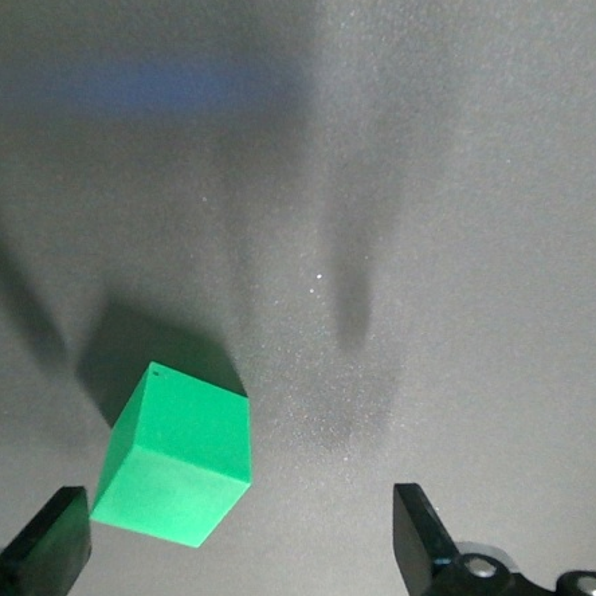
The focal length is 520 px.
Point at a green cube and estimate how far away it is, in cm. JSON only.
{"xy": [177, 465], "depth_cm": 13.2}
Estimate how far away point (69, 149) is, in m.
0.118
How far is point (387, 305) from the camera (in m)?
0.149
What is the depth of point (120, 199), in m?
0.125
